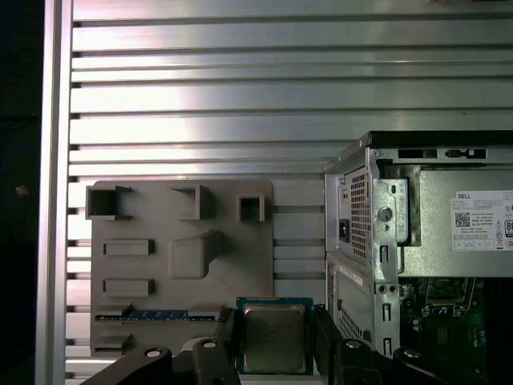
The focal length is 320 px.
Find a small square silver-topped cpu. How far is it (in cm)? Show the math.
Pixel: (275, 338)
Edge pixels: (244, 338), (305, 338)
Apparent size = 305 - 244 = 61 px
True size: about 2.9 cm
Distance from the camera = focal length * true size / apparent size = 320 * 2.9 / 61 = 15.2 cm
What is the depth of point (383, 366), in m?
0.105
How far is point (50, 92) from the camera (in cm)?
39.8
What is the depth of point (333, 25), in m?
0.394
